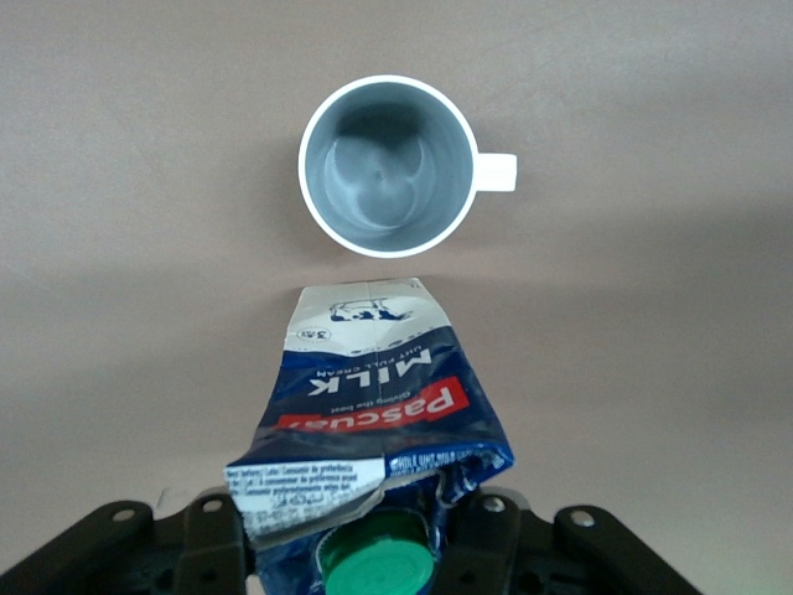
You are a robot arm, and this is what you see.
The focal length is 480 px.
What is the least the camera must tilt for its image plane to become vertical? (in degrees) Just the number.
77
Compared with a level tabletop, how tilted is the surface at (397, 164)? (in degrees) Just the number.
1
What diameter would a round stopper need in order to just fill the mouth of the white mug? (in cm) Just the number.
7.6
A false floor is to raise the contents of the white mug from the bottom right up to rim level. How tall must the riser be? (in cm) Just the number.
9.4
